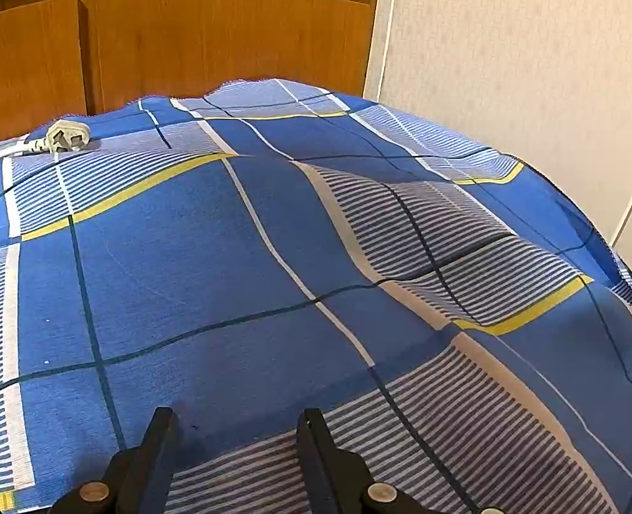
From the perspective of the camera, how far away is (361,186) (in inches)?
8.52

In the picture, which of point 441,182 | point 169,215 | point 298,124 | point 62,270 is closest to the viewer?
point 62,270

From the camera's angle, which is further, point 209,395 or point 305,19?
point 305,19

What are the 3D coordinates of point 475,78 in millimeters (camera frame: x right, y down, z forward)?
(212, -231, 427)

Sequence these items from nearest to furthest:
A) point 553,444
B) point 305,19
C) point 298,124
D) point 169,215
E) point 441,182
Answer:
point 553,444, point 169,215, point 441,182, point 298,124, point 305,19

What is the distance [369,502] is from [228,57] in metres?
0.48

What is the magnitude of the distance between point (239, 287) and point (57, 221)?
0.399ft

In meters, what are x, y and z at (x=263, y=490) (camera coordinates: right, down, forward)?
(-0.014, 0.070, 0.100)

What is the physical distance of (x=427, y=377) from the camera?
14.4 centimetres

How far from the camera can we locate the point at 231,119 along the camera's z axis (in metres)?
0.35

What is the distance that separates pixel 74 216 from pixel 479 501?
0.24 m

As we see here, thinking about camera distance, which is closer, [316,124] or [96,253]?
[96,253]

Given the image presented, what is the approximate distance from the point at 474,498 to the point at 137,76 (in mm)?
465

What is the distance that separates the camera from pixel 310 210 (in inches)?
8.25

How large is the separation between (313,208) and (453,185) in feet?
0.58

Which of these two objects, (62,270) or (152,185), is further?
(152,185)

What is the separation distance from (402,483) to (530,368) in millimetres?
85

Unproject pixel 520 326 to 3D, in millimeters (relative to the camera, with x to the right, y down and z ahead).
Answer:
(113, 32, 187)

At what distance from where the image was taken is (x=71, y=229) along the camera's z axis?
0.607 feet

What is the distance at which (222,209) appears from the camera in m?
0.20

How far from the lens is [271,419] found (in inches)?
4.78

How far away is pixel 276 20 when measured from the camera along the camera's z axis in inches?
16.97

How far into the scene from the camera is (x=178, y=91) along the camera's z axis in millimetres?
412
